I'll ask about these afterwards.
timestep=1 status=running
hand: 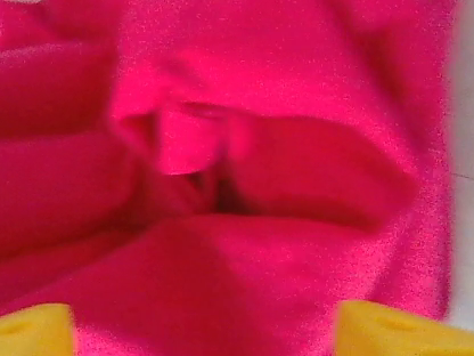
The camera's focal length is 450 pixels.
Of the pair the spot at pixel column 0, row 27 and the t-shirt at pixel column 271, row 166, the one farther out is the spot at pixel column 0, row 27.
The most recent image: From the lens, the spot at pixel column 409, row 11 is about 14.0 centimeters away.
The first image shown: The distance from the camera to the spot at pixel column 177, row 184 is 19.3 centimeters.
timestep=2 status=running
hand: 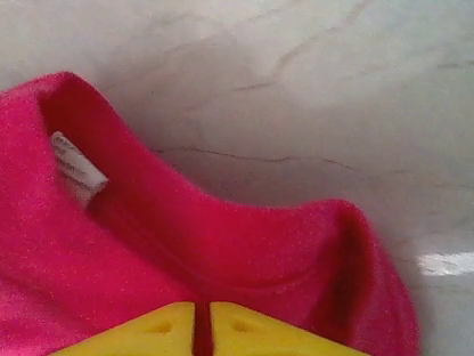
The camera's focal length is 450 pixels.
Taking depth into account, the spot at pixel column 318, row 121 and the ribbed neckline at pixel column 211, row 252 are 4.1 centimeters apart.
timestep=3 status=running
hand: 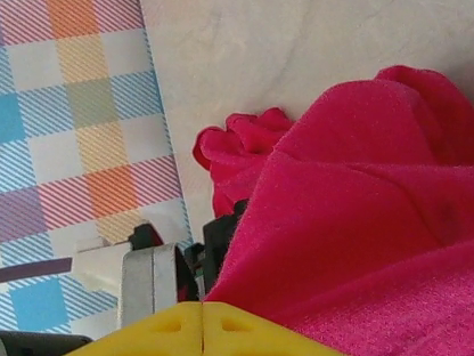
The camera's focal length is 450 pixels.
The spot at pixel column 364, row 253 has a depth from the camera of 14.4 centimeters.
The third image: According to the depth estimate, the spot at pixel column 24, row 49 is 78.4 centimeters from the camera.
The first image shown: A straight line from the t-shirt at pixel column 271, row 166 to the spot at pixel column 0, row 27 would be 20.9 centimeters long.
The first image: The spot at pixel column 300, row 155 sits 16.3 centimeters from the camera.
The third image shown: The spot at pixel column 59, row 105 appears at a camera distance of 80.9 centimeters.
